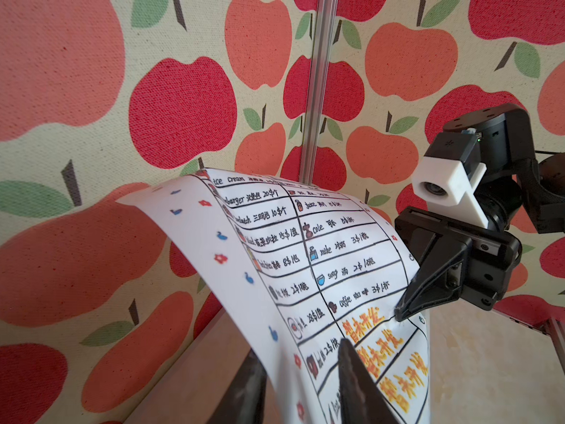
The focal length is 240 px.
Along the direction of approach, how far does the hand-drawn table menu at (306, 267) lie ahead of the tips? around 57 millimeters
